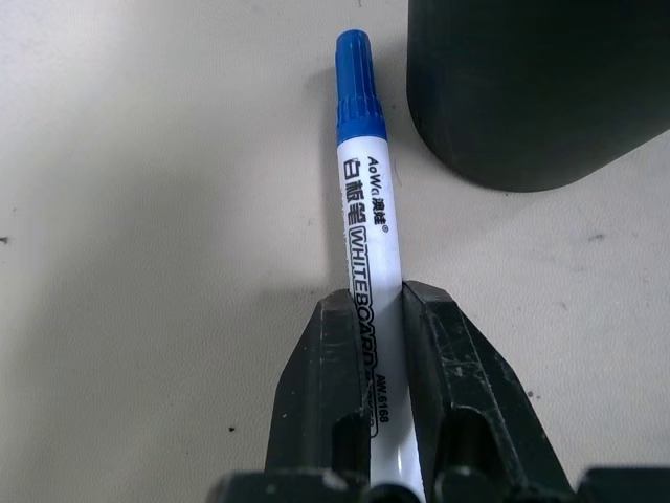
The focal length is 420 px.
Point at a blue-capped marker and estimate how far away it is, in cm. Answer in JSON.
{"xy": [366, 186], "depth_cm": 10.1}
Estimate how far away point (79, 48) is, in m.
0.136
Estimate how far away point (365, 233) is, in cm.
9.9
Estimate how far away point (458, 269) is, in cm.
11.1
